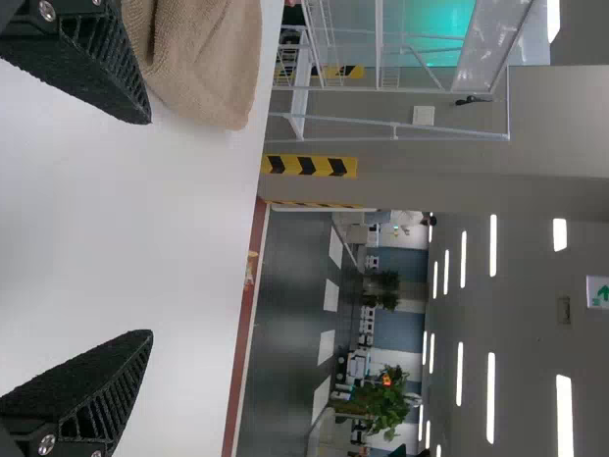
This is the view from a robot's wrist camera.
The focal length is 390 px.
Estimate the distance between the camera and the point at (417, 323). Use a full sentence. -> The distance between the camera and the point at (417, 323) comes out to 11.14 m.
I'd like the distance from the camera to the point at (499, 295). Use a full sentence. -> The camera sees the point at (499, 295) at a depth of 5.72 m.
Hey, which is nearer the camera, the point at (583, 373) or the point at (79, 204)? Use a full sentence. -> Of the point at (583, 373) and the point at (79, 204), the one in front from the camera's view is the point at (79, 204).
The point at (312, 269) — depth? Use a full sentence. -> Seen from the camera, the point at (312, 269) lies at a depth of 5.44 m.
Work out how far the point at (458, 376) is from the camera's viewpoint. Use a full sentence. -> The z-distance from the camera to the point at (458, 376) is 7.90 m.
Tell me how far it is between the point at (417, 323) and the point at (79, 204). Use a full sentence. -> The real-world distance between the point at (417, 323) and the point at (79, 204) is approximately 11.73 m.
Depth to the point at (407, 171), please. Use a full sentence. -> Seen from the camera, the point at (407, 171) lies at a depth of 2.20 m.
